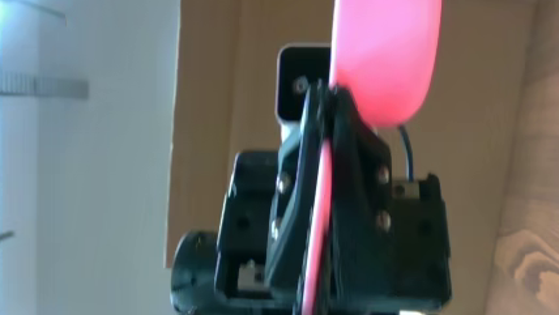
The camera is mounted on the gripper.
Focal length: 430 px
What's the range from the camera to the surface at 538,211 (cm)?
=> 68.0 cm
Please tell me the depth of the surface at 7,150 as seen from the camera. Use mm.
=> 2148 mm
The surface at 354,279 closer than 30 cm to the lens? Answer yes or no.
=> yes
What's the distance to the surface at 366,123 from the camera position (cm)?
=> 14.2 cm
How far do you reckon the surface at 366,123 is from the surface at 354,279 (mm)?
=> 56 mm
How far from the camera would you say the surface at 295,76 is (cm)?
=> 21.2 cm
